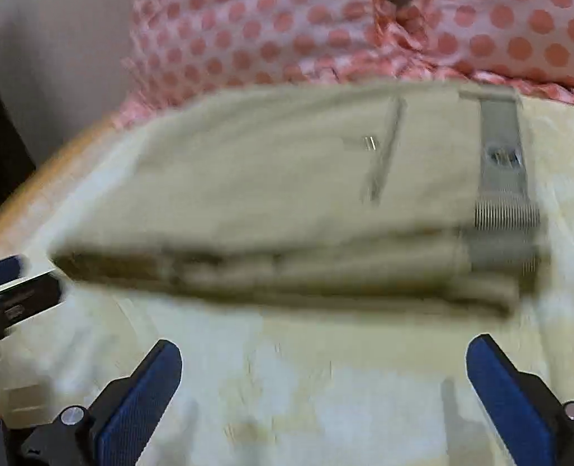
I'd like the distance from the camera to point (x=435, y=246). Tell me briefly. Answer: Looking through the camera, point (x=435, y=246) is about 13.8 centimetres away.
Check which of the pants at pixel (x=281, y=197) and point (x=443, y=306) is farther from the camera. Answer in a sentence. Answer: Between the pants at pixel (x=281, y=197) and point (x=443, y=306), the greater distance from the camera belongs to the pants at pixel (x=281, y=197).
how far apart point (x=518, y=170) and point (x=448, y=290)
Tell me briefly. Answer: distance from point (x=518, y=170) to point (x=448, y=290) is roughly 10.3 centimetres
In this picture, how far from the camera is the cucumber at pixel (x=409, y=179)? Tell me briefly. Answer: I don't see the cucumber anywhere in the frame.
